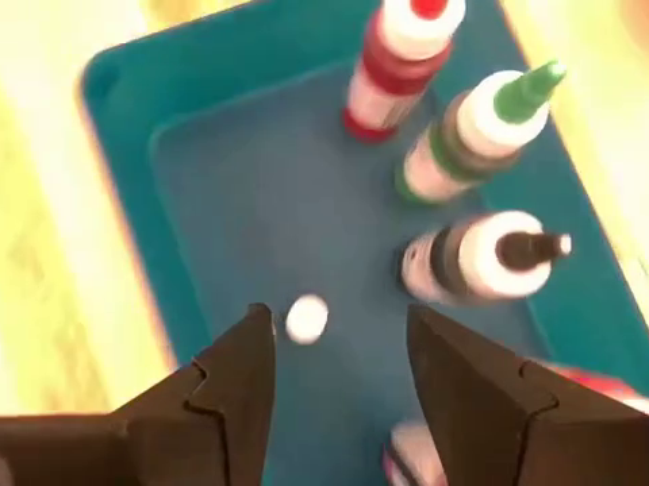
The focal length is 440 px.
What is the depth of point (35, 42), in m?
0.25
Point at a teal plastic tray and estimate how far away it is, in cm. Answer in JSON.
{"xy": [269, 218], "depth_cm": 24.2}
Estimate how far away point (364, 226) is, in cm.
24.4
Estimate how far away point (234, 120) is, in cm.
24.7
